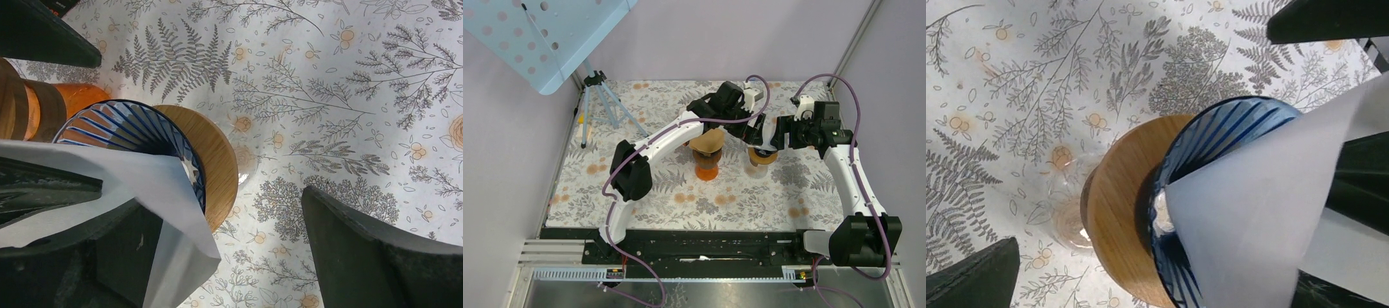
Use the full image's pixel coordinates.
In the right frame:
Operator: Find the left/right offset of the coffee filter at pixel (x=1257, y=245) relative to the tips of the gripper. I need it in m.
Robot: 0.039 m right
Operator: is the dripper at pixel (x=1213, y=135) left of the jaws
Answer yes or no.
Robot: no
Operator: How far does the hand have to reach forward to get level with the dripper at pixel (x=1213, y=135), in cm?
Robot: 3.7 cm
